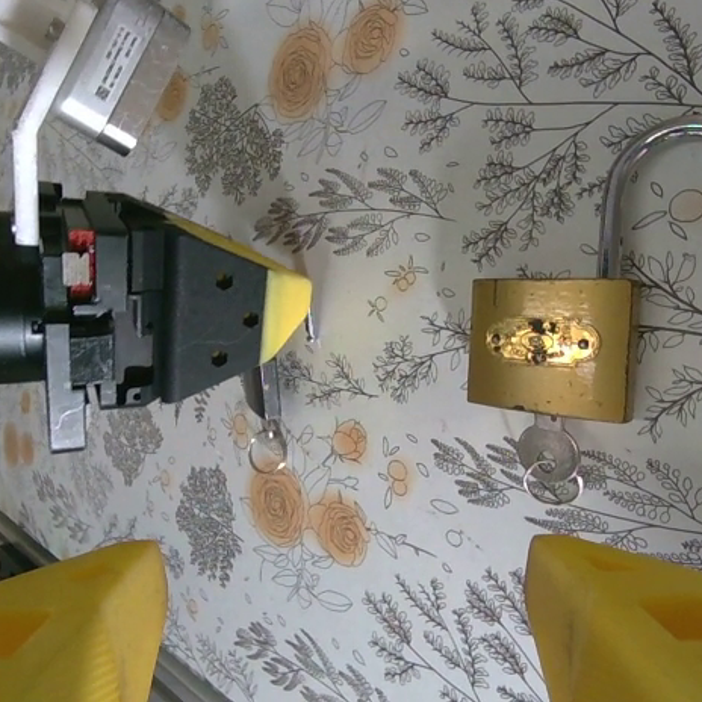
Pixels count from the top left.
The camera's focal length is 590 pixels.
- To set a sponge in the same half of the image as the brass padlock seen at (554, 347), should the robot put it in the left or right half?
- right
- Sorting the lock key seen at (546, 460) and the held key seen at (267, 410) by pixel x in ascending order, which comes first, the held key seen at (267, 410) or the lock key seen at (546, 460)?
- the held key
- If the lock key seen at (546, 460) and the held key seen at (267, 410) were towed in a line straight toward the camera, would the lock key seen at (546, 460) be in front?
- yes
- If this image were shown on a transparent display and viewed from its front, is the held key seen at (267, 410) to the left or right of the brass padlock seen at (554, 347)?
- left
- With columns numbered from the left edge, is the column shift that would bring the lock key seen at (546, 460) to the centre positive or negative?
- negative
